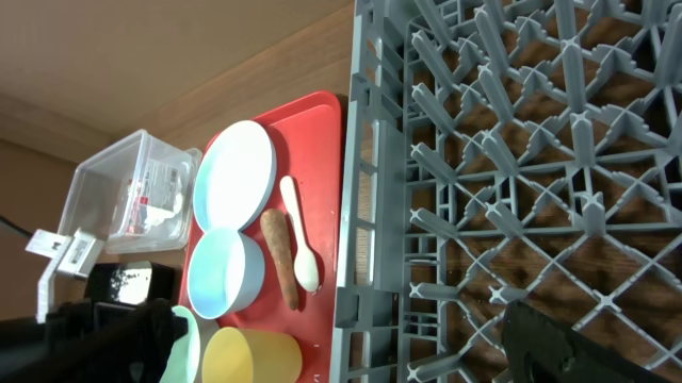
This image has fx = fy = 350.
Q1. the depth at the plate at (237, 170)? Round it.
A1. 0.55 meters.

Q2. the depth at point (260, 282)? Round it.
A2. 0.44 meters.

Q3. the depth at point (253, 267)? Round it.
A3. 0.44 meters.

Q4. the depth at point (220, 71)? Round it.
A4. 0.68 meters.

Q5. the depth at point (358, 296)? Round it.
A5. 0.27 meters.

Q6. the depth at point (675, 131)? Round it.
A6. 0.23 meters.

